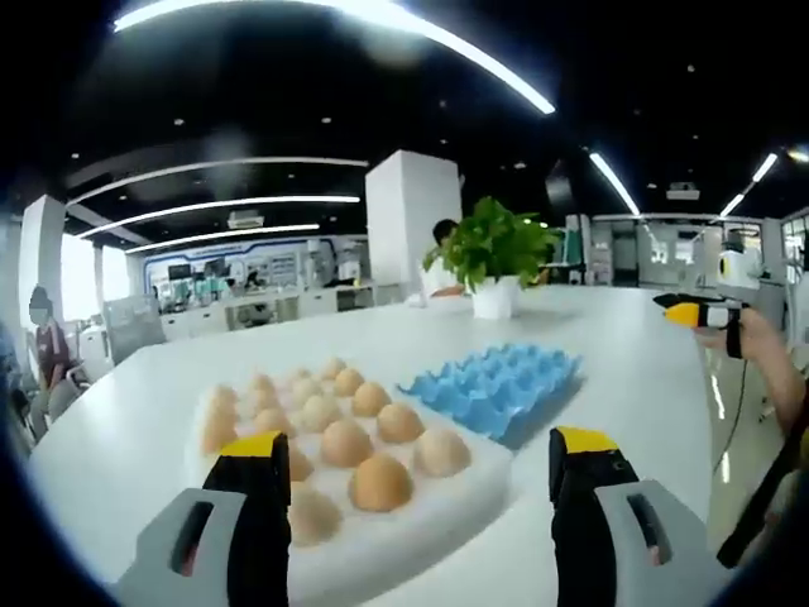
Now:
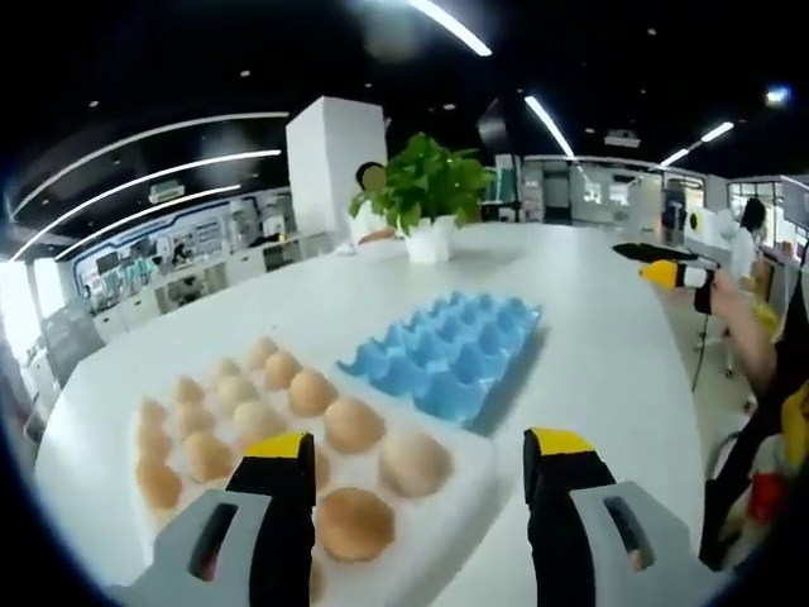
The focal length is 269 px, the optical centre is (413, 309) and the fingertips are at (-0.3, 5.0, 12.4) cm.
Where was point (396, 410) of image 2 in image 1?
[436, 419]
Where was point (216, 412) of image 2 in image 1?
[287, 405]
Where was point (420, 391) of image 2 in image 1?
[460, 413]
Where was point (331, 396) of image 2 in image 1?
[386, 403]
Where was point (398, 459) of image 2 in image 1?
[429, 448]
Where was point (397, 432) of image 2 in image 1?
[434, 434]
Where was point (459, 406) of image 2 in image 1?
[490, 427]
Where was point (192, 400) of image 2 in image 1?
[267, 391]
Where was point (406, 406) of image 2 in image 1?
[446, 418]
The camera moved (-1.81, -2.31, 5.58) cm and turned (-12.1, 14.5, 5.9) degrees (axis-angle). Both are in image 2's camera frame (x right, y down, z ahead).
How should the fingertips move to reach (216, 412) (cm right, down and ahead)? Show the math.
In image 1: (287, 405)
Lens distortion: too large to triangulate
Depth ~ 17.3 cm
Right of the camera ~ -17.0 cm
Down from the camera ~ 8.9 cm
Offset = (right, down, depth) - fingertips = (-17.0, 8.9, 17.3) - (-0.3, 5.0, 12.4) = (-16.7, 3.9, 4.9) cm
Between the fingers? no
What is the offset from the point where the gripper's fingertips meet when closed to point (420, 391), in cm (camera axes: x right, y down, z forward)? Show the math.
In image 1: (460, 413)
Lens distortion: too large to triangulate
Depth ~ 21.5 cm
Right of the camera ~ 0.5 cm
Down from the camera ~ 6.8 cm
Offset = (right, down, depth) - fingertips = (0.5, 6.8, 21.5) - (-0.3, 5.0, 12.4) = (0.8, 1.8, 9.1) cm
Between the fingers? no
